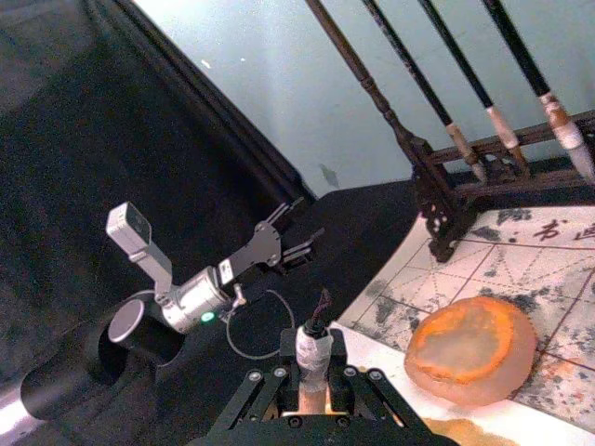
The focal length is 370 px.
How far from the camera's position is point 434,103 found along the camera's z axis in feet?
1.03

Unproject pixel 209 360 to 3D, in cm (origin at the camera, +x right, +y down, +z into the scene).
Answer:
(-15.7, 25.3, 67.0)

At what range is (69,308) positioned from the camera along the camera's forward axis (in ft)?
2.77

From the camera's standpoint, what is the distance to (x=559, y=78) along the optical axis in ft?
1.17

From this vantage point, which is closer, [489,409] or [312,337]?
[312,337]

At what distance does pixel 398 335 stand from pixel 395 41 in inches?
10.84

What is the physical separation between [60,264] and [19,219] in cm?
13.1

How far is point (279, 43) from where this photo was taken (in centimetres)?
64.1

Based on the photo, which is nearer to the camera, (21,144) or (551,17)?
(551,17)

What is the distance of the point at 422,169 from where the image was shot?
387mm

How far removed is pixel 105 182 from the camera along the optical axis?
886 millimetres

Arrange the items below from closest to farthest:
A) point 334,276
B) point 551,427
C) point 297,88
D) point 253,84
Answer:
point 551,427
point 334,276
point 297,88
point 253,84

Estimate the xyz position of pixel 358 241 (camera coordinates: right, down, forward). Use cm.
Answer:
(10.5, 3.0, 61.2)

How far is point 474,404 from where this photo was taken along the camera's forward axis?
0.26 metres

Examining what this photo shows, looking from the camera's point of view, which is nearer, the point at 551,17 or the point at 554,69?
the point at 551,17

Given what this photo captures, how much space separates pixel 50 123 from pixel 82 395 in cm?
67.7

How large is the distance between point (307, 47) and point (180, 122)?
1.585 ft

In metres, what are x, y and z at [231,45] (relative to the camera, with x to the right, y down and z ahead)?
(-0.132, -0.371, 0.761)

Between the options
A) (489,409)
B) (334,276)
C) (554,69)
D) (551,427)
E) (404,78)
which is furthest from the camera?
(334,276)

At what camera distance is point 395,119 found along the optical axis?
377 millimetres

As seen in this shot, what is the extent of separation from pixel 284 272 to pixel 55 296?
0.68 metres

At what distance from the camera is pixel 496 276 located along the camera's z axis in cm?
33.9
